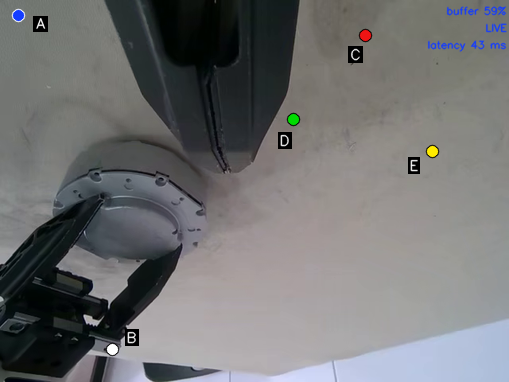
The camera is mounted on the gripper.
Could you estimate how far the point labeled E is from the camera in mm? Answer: about 193 mm
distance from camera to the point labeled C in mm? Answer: about 135 mm
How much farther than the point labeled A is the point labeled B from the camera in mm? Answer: about 76 mm
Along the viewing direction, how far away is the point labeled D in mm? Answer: about 170 mm
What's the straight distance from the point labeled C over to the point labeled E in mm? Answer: about 96 mm
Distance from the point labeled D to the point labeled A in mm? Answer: about 131 mm
